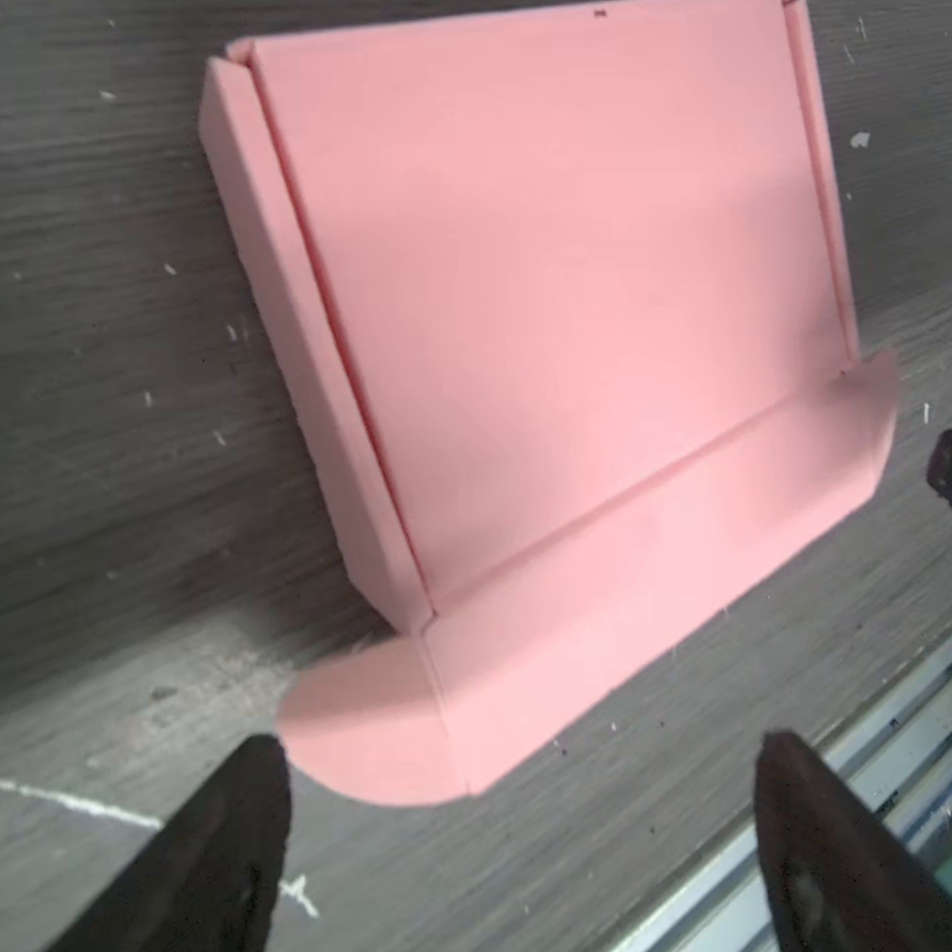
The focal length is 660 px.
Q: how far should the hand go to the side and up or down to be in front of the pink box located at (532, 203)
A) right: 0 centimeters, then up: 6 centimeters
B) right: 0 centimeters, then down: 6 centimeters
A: A
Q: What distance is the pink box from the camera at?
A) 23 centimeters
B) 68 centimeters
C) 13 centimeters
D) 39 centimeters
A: C
